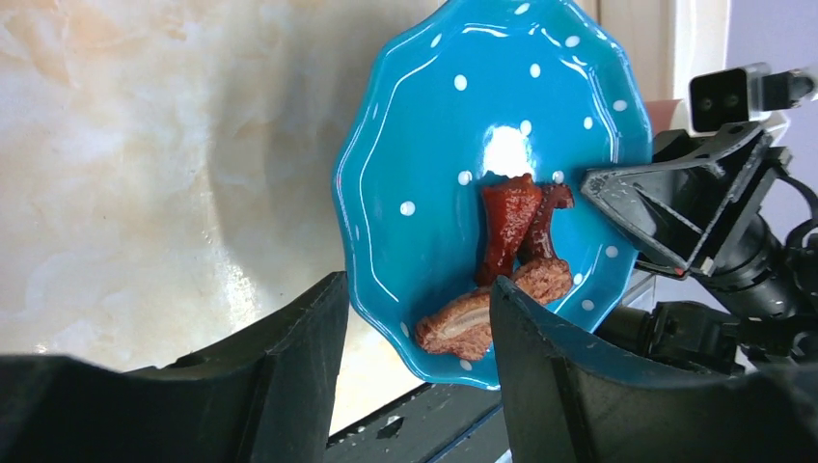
For alignment with the blue plate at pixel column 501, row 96, the direction of travel is right.
The fingertips would come level with the blue plate after a forward move of 10.1 centimeters.
